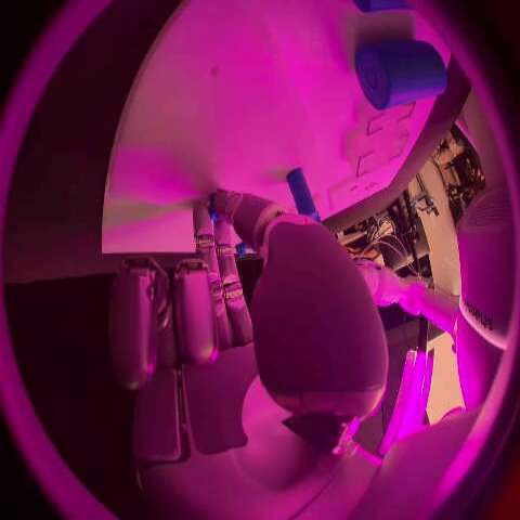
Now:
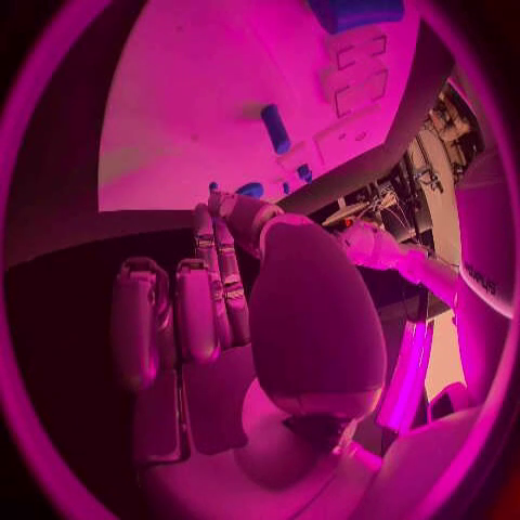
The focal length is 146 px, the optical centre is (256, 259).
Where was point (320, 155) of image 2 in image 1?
[330, 202]
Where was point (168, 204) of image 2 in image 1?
[176, 248]
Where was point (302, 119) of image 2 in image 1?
[321, 176]
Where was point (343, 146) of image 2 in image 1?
[353, 194]
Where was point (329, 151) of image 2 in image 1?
[339, 199]
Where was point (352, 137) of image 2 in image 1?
[363, 187]
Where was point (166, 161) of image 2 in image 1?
[180, 214]
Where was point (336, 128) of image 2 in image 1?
[349, 181]
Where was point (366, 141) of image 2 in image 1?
[373, 187]
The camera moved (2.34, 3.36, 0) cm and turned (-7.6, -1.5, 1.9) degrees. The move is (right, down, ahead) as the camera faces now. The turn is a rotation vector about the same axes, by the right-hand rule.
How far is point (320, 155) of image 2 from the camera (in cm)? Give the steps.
Same point in image 1: (330, 202)
Lens distortion: too large to triangulate
Estimated depth ≈ 23.1 cm
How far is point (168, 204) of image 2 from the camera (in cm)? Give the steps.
Same point in image 1: (176, 248)
Lens distortion: too large to triangulate
Estimated depth ≈ 19.8 cm
